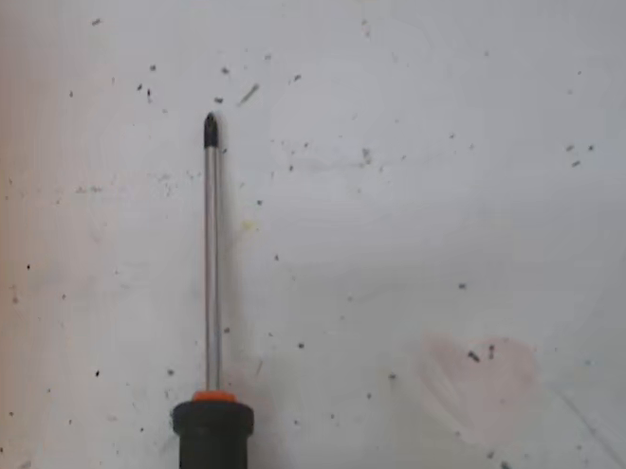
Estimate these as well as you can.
Work out how far the spot at (487, 279) is from the camera's viewpoint. It's roughly 21.8 centimeters from the lens.
Work out how far the spot at (501, 17) is from the spot at (615, 97). It's about 4.5 centimeters.
the depth at the spot at (394, 353)? I'd estimate 20.9 centimeters.
Could you work out the distance between the spot at (413, 299) and the spot at (394, 353)? I get 1.8 centimeters.
which one is more distant the spot at (472, 54) or the spot at (413, 299) My answer is the spot at (472, 54).
